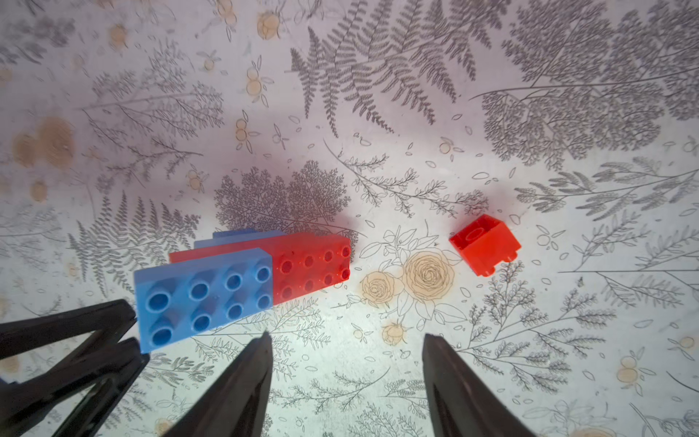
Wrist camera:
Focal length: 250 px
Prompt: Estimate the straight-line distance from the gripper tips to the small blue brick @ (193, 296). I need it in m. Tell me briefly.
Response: 0.081 m, roughly.

